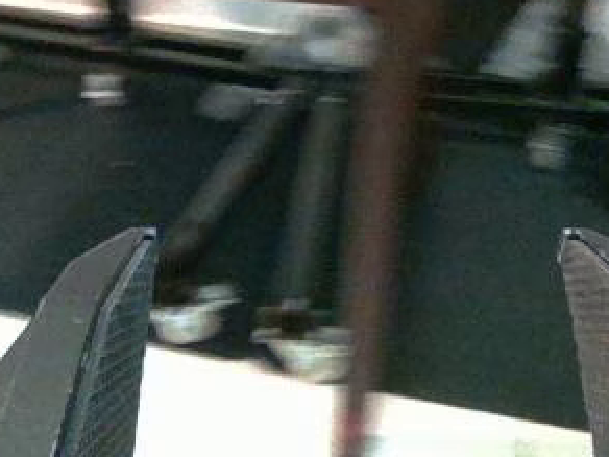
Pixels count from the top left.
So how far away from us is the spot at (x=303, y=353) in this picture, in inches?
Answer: About 43.7 inches from the camera.
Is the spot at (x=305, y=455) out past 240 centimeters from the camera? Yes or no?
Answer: No.
